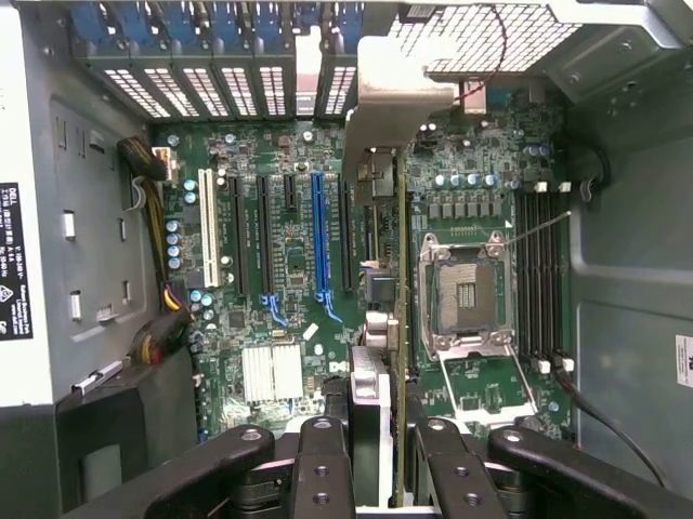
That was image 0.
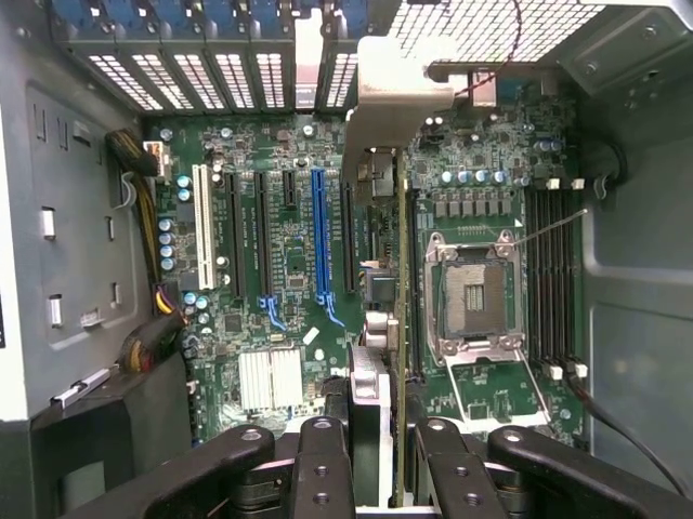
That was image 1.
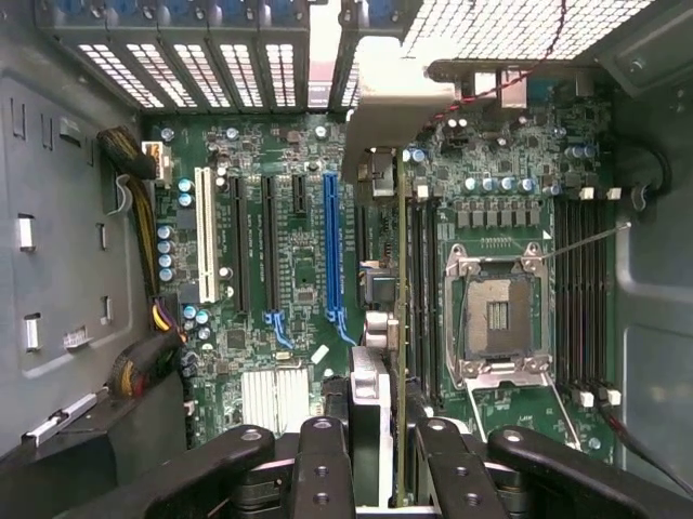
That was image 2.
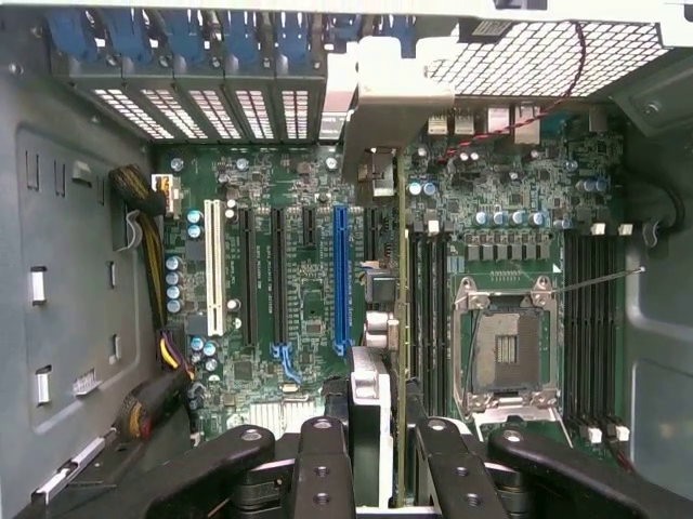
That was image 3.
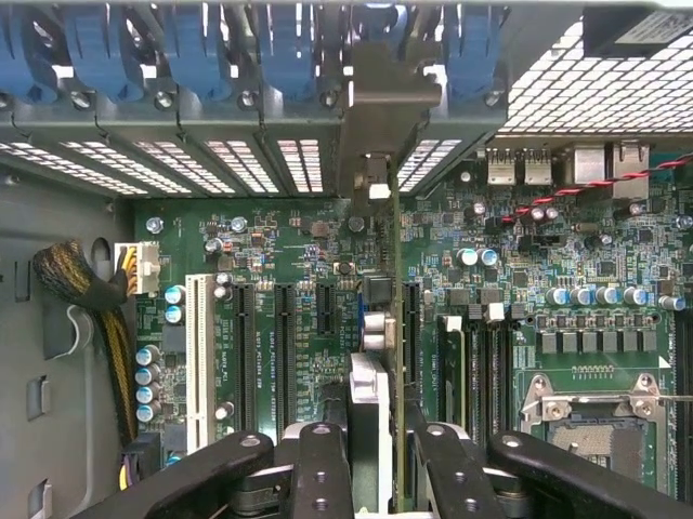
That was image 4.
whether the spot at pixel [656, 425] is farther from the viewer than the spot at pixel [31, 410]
Yes.

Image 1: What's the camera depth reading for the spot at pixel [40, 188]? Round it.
0.18 m.

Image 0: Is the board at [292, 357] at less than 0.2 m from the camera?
No.

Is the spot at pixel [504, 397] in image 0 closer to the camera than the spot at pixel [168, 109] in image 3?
No.

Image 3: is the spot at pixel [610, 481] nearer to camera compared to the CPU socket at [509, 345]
Yes.

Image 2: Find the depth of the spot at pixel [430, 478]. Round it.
0.08 m.

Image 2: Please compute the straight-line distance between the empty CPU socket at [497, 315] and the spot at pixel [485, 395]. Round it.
0.06 m.

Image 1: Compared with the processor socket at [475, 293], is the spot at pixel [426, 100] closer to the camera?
Yes.

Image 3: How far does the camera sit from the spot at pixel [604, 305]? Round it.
0.30 m.

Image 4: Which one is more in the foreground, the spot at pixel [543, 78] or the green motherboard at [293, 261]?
The spot at pixel [543, 78].

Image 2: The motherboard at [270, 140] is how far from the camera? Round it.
0.29 m.

